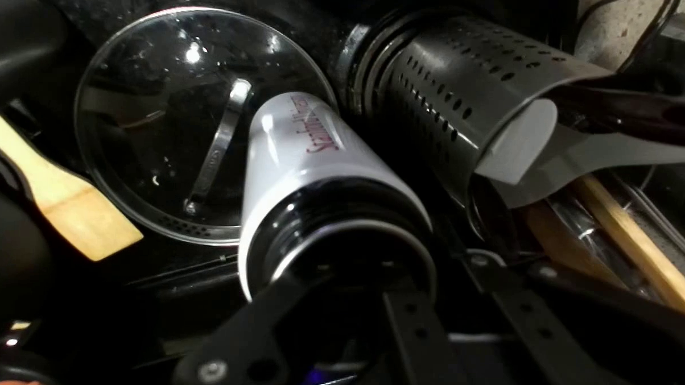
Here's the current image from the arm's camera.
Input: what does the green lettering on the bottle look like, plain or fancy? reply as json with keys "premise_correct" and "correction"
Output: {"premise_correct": false, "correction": "the lettering on the bottle is red, not green"}
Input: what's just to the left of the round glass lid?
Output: a flat wooden utensil
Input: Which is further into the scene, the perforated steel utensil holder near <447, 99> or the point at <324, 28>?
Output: When the perforated steel utensil holder near <447, 99> and the point at <324, 28> are compared by camera distance, the farther is the point at <324, 28>.
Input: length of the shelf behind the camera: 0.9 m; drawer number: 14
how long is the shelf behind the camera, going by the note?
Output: the note says the shelf is 0.9 m long.
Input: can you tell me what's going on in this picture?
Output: a dark gripper is reaching toward a white bottle with a black top, lying among kitchen things like a glass lid, a metal holder with holes and some wooden utensils.
